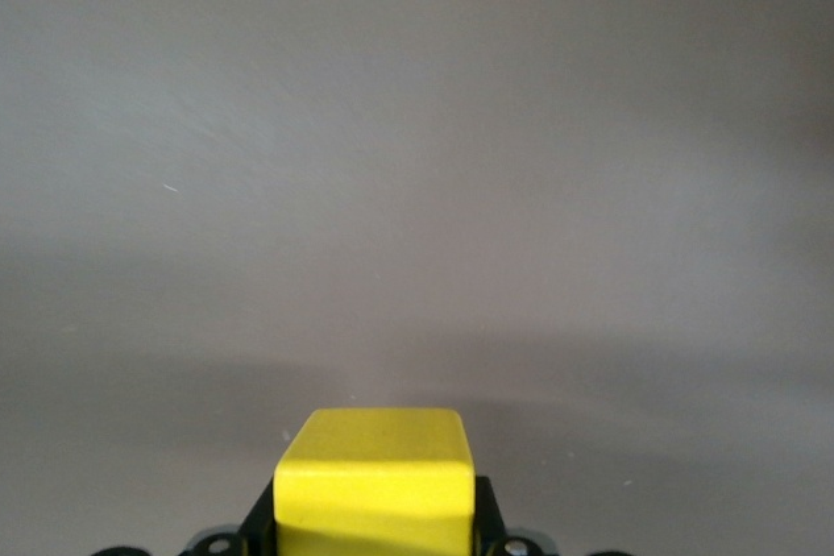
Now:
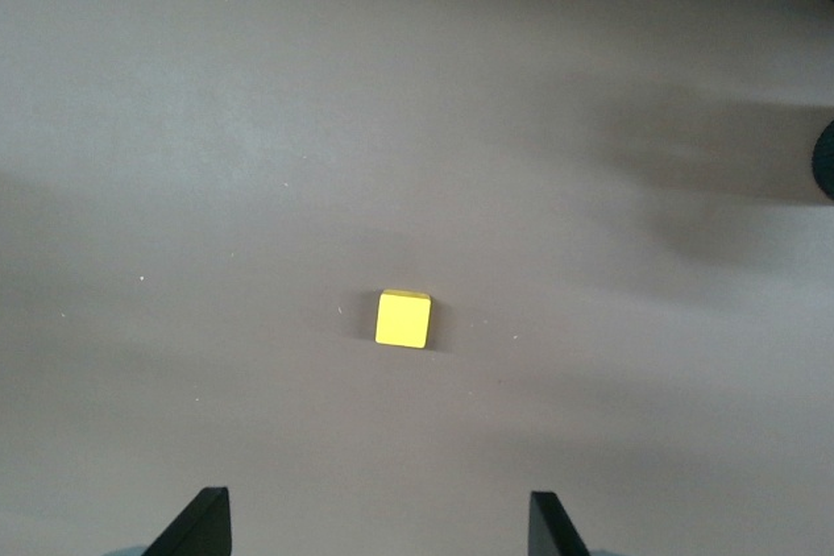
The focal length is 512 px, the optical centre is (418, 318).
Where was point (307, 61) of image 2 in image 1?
out of view
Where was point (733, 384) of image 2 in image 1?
out of view
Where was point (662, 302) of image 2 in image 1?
out of view
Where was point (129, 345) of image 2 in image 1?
out of view
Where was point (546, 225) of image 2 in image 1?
[695, 268]
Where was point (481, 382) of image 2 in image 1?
out of view
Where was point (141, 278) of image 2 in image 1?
out of view
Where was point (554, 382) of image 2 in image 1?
out of view
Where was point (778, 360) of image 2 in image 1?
out of view
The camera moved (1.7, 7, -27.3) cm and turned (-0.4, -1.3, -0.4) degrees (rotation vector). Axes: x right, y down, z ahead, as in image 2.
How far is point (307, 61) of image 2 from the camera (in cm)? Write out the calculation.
Same point in image 1: out of view, so can't triangulate
Depth by eye ≈ 51.8 cm
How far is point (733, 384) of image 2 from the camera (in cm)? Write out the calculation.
Same point in image 1: out of view, so can't triangulate
Depth by eye ≈ 55.5 cm
